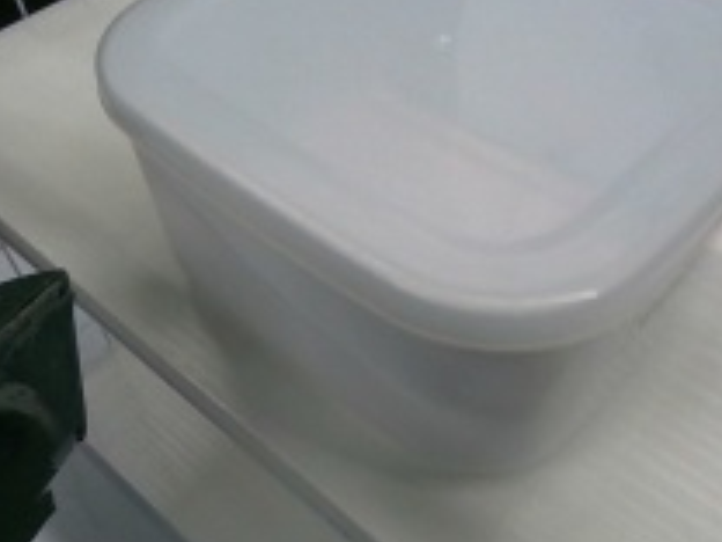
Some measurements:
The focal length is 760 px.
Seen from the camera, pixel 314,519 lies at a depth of 35 cm.
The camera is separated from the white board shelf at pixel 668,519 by 15 cm.
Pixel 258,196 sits 13 cm from the camera.
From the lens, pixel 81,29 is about 28 cm away.
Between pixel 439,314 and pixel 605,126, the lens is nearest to pixel 439,314.
